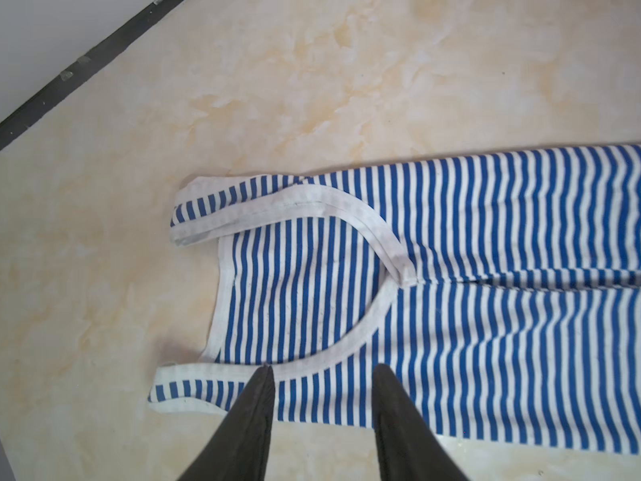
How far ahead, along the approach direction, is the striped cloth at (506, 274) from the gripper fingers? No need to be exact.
about 0.10 m
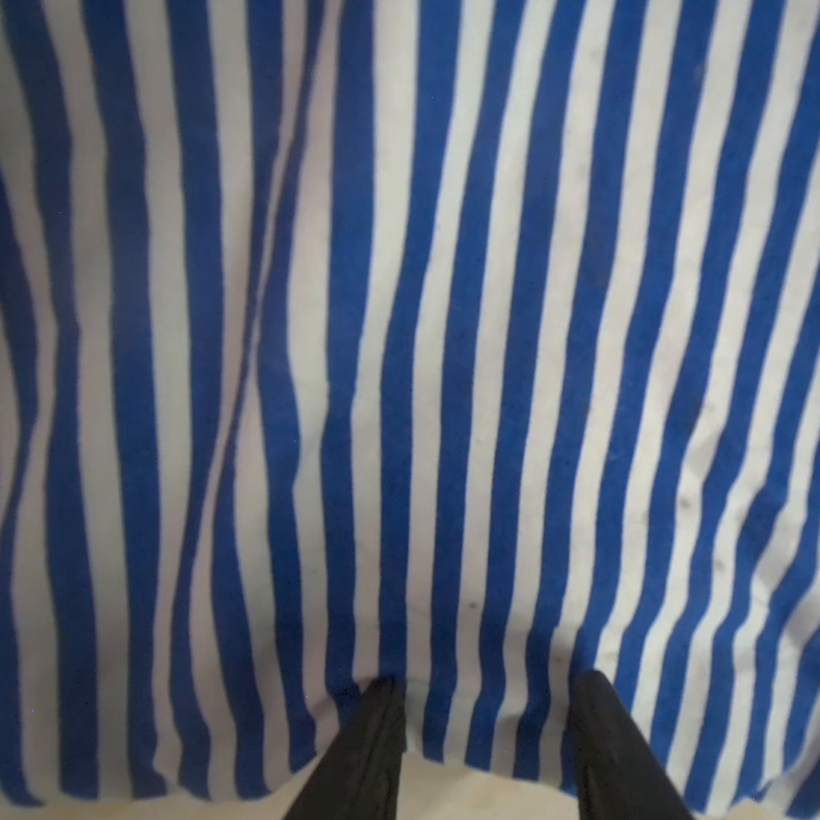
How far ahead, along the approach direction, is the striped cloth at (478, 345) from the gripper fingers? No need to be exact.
about 0.01 m
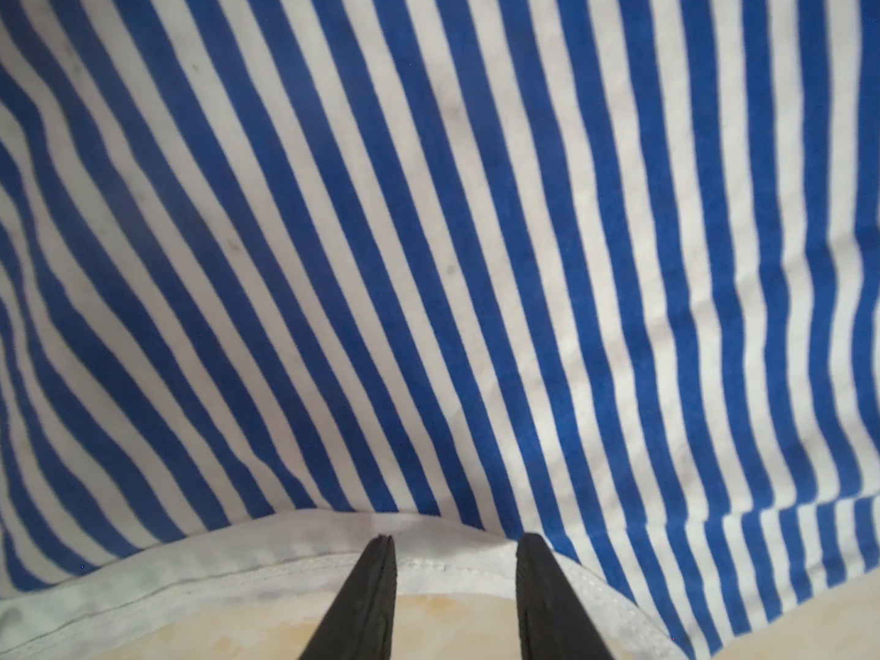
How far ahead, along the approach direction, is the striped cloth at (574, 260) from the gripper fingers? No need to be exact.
about 0.02 m
